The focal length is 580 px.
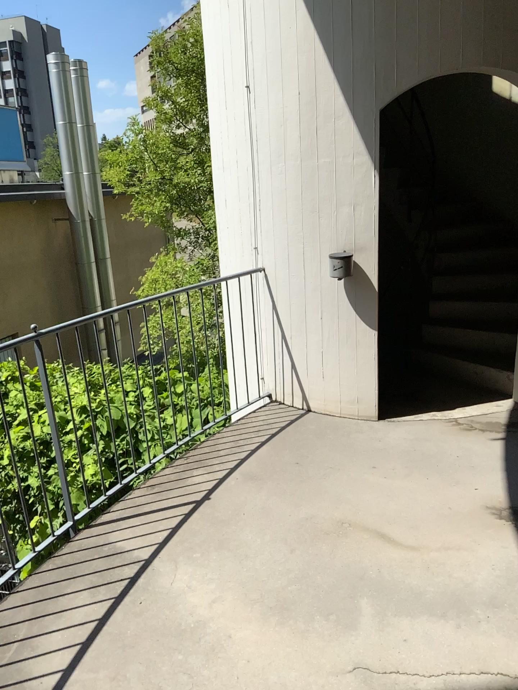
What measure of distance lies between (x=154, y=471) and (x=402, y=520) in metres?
1.41

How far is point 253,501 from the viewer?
3.01m

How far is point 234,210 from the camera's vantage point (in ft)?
14.2

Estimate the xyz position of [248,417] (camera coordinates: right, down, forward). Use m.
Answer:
(-0.07, 0.57, 4.07)

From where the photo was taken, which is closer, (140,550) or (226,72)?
(140,550)

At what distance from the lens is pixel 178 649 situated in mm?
2068

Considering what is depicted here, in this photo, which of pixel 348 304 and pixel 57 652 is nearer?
pixel 57 652

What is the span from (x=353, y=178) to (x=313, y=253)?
0.56 metres

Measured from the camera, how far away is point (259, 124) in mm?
3879

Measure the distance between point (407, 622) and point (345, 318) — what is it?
6.77 feet

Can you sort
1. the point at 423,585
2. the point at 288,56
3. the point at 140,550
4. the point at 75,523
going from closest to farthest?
the point at 423,585 → the point at 140,550 → the point at 75,523 → the point at 288,56

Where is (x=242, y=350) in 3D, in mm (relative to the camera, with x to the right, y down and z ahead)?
(-113, 98, 4328)

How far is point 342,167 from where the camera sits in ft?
11.8

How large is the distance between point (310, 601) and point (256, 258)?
2537 millimetres

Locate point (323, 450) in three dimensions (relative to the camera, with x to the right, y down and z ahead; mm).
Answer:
(406, 696, 3547)

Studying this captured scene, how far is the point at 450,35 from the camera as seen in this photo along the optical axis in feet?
10.7

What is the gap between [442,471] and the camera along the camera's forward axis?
3207 mm

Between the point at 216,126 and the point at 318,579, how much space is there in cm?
322

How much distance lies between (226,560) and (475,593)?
3.39ft

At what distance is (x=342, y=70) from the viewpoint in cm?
342

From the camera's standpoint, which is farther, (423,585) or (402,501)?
(402,501)

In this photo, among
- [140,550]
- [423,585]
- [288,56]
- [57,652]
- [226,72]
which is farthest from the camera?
[226,72]

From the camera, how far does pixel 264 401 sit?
14.3ft
